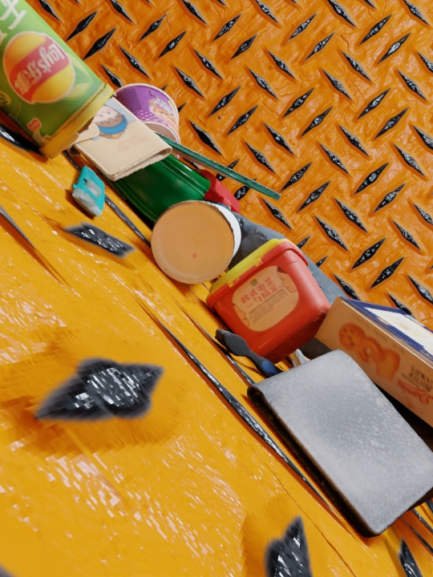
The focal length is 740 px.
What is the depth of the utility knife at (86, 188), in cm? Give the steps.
Edges: (88, 166), (88, 213)
Actual size across the view ≈ 3.6 cm
Apparent size = 213 - 166 = 47 px
Distance from the camera = focal length · actual size / apparent size = 740 · 3.6 / 47 = 56.7 cm
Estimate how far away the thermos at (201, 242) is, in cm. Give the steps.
Edges: (150, 241), (241, 241)
Actual size across the view ≈ 8.5 cm
Apparent size = 241 - 150 = 91 px
Distance from the camera = focal length · actual size / apparent size = 740 · 8.5 / 91 = 69.1 cm
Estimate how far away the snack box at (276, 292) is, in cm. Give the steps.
Edges: (239, 262), (308, 342)
Actual size across the view ≈ 9.2 cm
Apparent size = √((308 - 239)² + (342 - 262)²) = 106 px
Distance from the camera = focal length · actual size / apparent size = 740 · 9.2 / 106 = 64.2 cm
